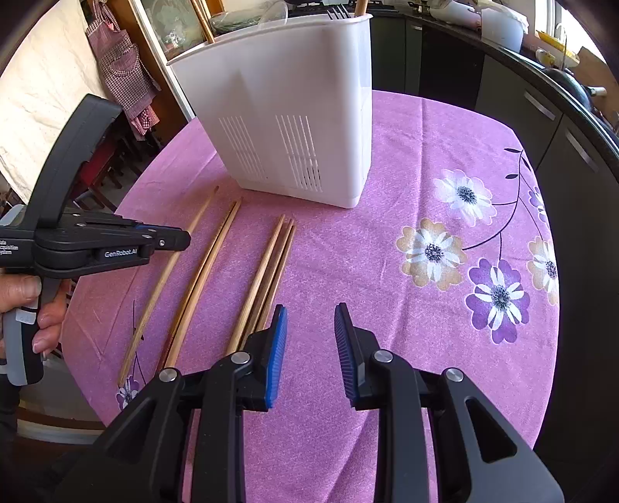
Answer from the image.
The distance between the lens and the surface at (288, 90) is 11.7 centimetres.
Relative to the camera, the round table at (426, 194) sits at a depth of 20.4 centimetres.
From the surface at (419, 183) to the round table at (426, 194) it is 1.6 centimetres.
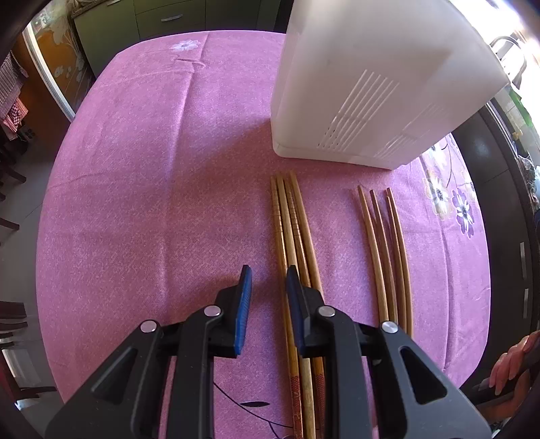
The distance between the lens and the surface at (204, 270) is 12.9 centimetres.
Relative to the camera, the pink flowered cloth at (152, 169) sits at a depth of 14.2 centimetres.
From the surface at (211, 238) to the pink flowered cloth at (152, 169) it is 7.5 centimetres.
